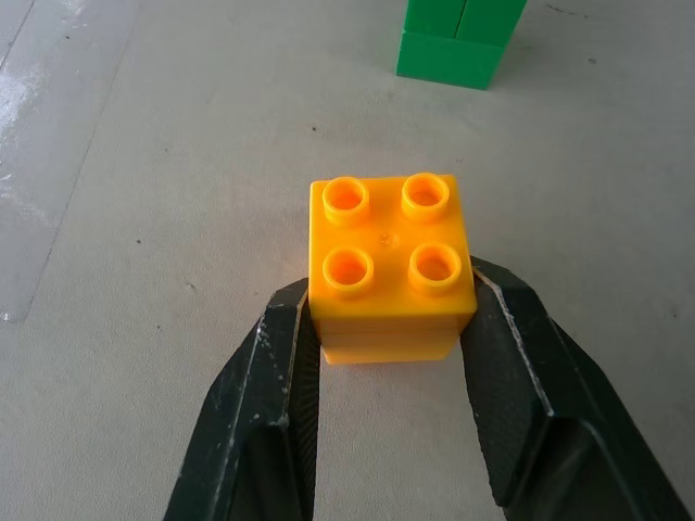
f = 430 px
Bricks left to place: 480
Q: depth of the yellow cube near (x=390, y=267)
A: around 0.087 m
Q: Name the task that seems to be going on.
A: Picking up or placing toy bricks
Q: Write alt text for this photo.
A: A black two-fingered gripper holds a yellow-orange toy brick with four studs, with green blocks near the top edge.
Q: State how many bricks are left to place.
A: 480 bricks
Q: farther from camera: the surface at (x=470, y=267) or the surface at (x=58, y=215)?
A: the surface at (x=58, y=215)
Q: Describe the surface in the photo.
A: It is a plain, grey, lightly textured flat surface with a few small specks and what looks like clear tape or film at the upper left.
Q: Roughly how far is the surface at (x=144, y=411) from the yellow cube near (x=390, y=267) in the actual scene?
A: around 0.074 m
